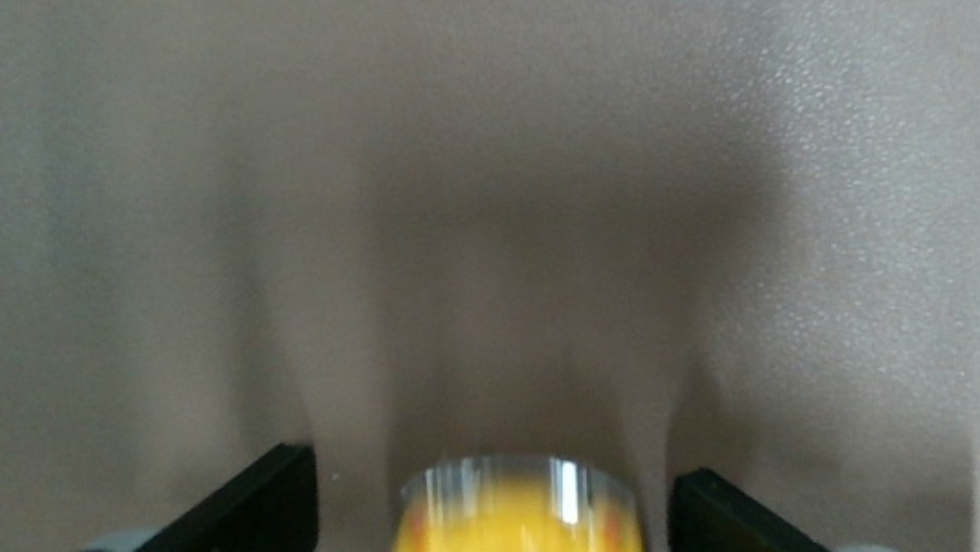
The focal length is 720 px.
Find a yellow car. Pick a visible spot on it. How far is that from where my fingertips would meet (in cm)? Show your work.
Where the fingertips would meet: at (505, 443), depth: about 16.4 cm
Yellow car: at (501, 532), depth: about 11.1 cm
Forward = object depth - fingertip depth = 11.1 - 16.4 = -5.3 cm
Right of the fingertips: about 0.3 cm
Down from the fingertips: about -0.6 cm
Total distance = sqrt(forward^2 + right^2 + down^2) = sqrt((-5.3)^2 + 0.3^2 + (-0.6)^2) = 5.3 cm
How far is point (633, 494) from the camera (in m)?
0.13
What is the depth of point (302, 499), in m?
0.14
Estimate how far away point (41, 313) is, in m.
0.14
